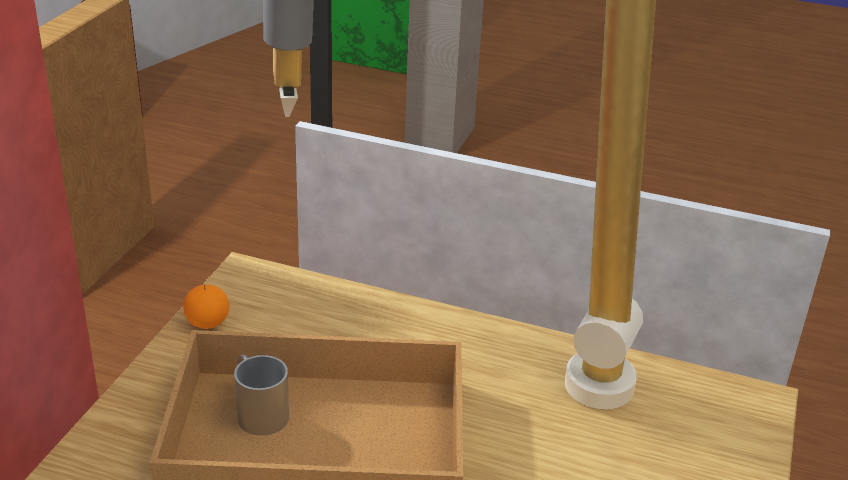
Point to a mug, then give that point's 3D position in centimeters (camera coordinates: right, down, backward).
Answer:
[261,403], at (-21.4, 21.5, -144.7)

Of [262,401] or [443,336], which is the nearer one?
[262,401]

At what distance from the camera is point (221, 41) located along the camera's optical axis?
4.808 metres

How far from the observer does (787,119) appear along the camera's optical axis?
4.395 metres

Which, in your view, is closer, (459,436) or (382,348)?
(459,436)

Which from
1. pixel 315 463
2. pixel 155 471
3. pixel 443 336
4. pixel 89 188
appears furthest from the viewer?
pixel 89 188

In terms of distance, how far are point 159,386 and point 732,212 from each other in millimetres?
959

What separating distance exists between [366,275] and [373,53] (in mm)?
2605

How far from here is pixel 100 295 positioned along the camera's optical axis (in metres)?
3.240

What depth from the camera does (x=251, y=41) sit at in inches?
189.81

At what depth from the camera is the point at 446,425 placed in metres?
1.509

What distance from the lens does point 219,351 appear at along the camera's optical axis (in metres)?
1.556

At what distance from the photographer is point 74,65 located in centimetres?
294.9

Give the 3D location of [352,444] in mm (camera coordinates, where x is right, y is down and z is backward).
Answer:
(-96, 274, -1471)

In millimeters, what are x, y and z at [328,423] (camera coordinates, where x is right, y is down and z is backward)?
(-131, 251, -1503)

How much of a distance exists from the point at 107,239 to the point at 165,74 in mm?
1392

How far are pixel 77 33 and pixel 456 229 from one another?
1446 millimetres

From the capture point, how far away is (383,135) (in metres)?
4.144
